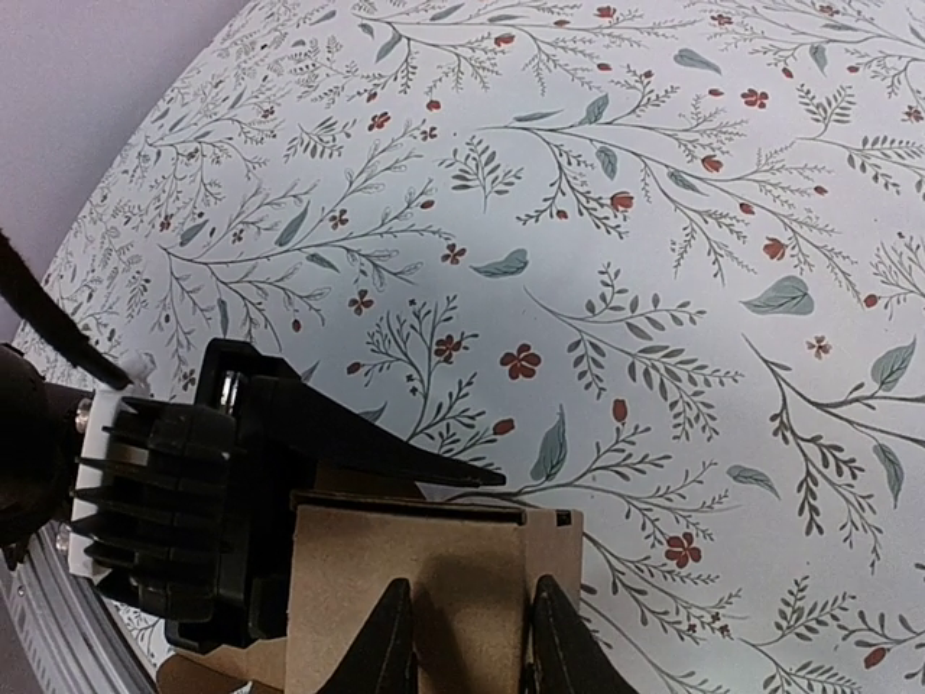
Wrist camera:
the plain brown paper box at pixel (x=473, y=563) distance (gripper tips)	0.8 cm
